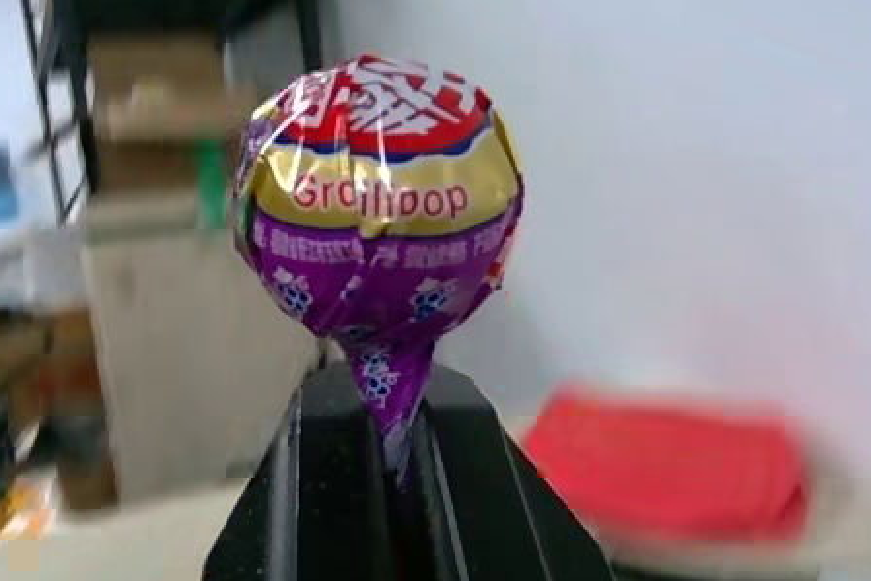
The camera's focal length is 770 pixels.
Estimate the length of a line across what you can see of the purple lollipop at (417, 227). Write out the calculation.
Real size ≈ 2.9 cm
Edge pixels: (293, 315), (515, 159)
Size in the image = √((515 − 293)² + (315 − 159)²) = 271 px
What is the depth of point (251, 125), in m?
0.086
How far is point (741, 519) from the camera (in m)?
0.545
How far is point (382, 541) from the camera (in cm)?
6.4
